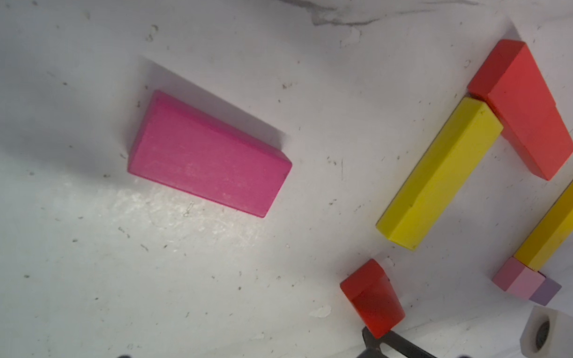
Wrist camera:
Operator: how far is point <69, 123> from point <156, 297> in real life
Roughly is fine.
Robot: Point <156, 297> and point <69, 123> are 88 millimeters apart.
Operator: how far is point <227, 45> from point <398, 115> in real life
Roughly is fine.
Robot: Point <398, 115> and point <227, 45> are 96 millimeters apart.
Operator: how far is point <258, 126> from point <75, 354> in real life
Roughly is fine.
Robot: Point <75, 354> and point <258, 126> are 140 millimeters apart.
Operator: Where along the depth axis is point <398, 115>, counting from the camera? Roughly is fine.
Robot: The distance from the camera to point <398, 115> is 171 millimeters.
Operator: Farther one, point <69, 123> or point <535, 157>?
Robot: As for point <69, 123> and point <535, 157>, the farther away is point <535, 157>.
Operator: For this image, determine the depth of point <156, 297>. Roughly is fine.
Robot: The picture puts point <156, 297> at a depth of 161 millimeters.
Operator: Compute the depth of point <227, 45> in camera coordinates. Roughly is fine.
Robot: From where the picture was taken, point <227, 45> is about 126 millimeters away.
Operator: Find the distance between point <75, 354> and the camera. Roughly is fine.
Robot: Relative to the camera, point <75, 354> sits at a depth of 157 millimeters.
